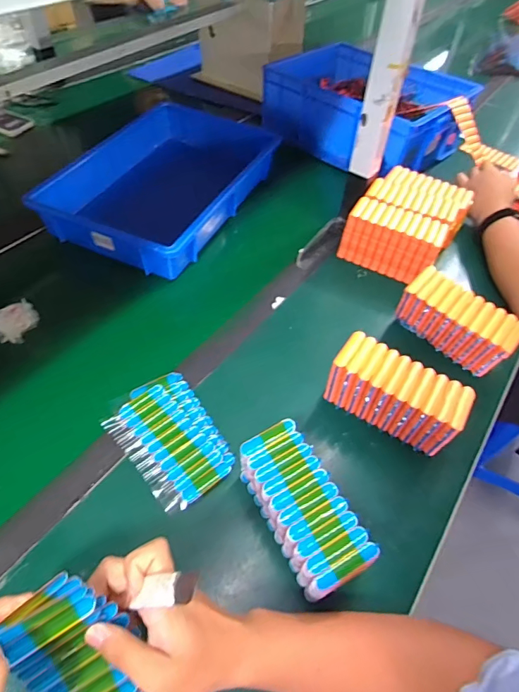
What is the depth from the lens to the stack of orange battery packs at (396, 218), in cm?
76.8
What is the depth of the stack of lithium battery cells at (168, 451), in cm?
51.5
